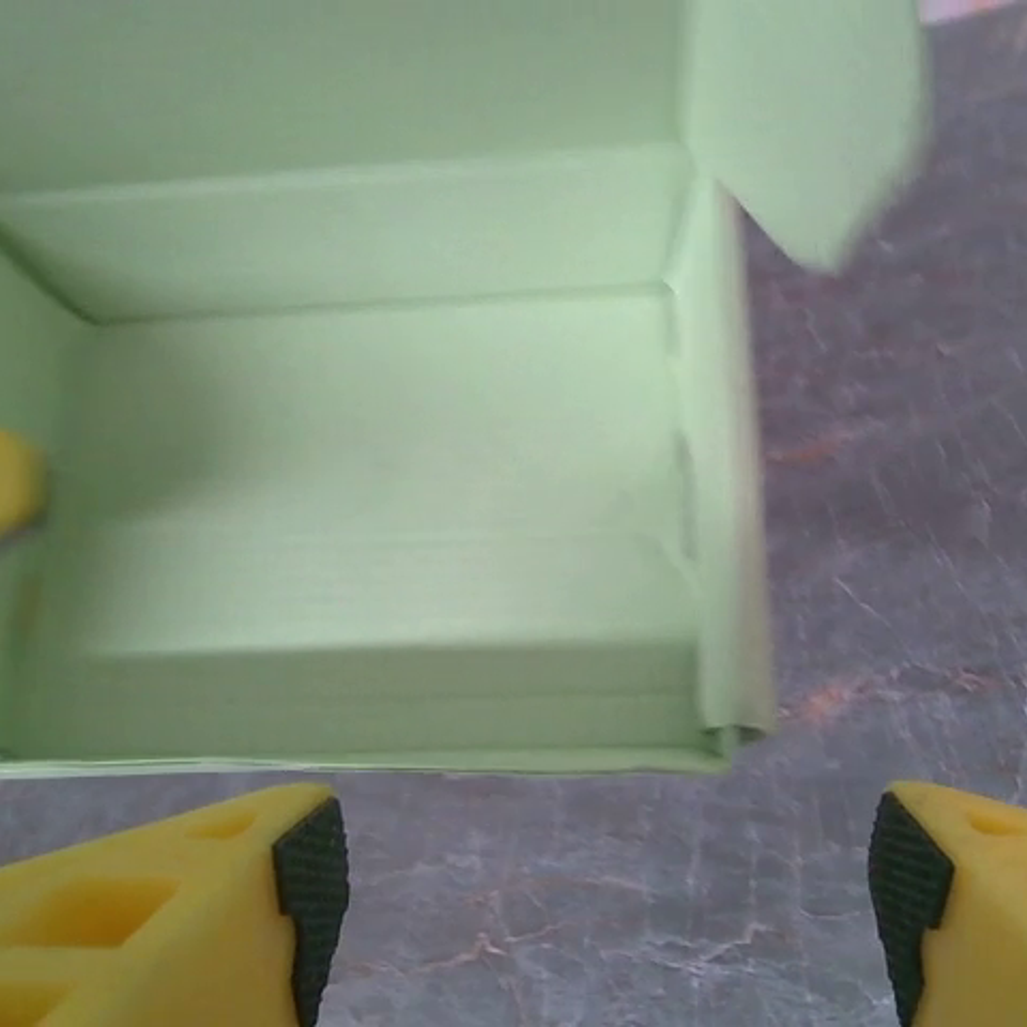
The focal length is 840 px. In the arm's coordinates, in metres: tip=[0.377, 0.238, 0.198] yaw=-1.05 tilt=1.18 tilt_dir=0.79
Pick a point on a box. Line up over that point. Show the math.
Box: at (349, 294)
Going straight down, the gripper lands at: (983, 991)
Offset right in the image: about -0.061 m
Offset up in the image: about 0.121 m
Image right, in the arm's axes = (cos(yaw), sin(yaw)) = (cos(-1.05), sin(-1.05)) = (0.498, -0.867)
Image up, in the arm's axes = (-sin(yaw), cos(yaw)) = (0.867, 0.498)
Move = offset right * image right + offset up * image up = -0.061 * (0.498, -0.867) + 0.121 * (0.867, 0.498) = (0.075, 0.113) m
Goal = tip + move = (0.377, 0.238) + (0.075, 0.113) = (0.452, 0.351) m
Length of the move = sqrt(0.075^2 + 0.113^2) = 0.136 m
Lined up before moving (within 0.02 m)? 0.136 >= 0.02, so no
